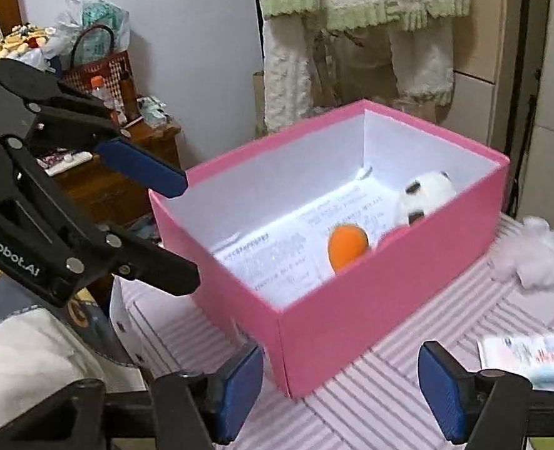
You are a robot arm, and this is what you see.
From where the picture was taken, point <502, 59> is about 111.5cm away.
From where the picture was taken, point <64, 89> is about 24.7cm away.
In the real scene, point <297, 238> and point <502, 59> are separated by 97.3cm, point to point.
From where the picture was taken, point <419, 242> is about 34.7cm away.
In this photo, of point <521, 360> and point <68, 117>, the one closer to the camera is point <68, 117>.
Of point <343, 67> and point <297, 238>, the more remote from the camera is point <343, 67>.
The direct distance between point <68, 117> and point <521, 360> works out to 35.4cm.
